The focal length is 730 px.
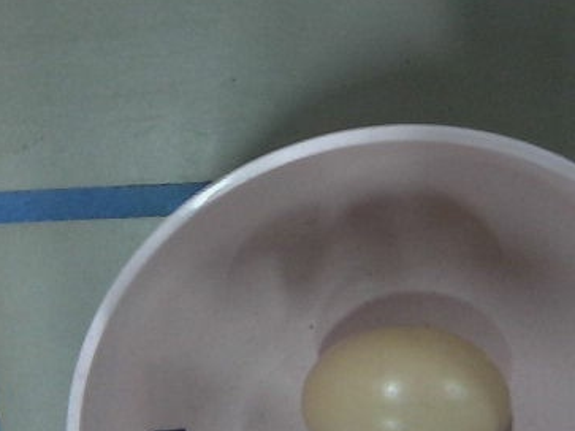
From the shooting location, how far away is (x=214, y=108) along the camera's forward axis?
21.9cm

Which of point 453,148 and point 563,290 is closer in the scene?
point 453,148

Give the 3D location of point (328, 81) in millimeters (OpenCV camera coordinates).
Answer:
(12, -40, 215)

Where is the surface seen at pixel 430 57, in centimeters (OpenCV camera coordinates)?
(4.2, -4.6, 21.1)

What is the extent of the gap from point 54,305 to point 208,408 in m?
0.060

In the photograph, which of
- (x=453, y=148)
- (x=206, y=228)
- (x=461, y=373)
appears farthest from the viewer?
(x=461, y=373)

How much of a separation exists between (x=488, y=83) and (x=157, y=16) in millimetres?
99

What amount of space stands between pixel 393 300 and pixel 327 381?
0.117 feet

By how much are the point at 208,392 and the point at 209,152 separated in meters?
0.070

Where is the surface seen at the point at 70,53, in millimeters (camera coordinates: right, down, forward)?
(-63, -47, 218)

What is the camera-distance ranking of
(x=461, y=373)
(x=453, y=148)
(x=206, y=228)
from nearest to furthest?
(x=453, y=148) → (x=206, y=228) → (x=461, y=373)

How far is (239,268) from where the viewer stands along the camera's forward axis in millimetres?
213

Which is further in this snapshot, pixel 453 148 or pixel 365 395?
pixel 365 395

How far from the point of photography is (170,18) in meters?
0.214

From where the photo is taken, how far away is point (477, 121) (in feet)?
0.705

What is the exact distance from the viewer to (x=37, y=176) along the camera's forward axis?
228 mm

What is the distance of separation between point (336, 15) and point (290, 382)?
0.112m

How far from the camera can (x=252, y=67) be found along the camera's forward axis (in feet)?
0.707

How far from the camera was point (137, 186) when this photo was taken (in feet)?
0.745

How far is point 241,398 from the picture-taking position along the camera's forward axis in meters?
0.227

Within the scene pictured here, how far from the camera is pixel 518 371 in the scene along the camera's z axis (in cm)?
21.9

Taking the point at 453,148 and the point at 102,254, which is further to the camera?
the point at 102,254

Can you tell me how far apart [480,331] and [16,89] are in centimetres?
15.6
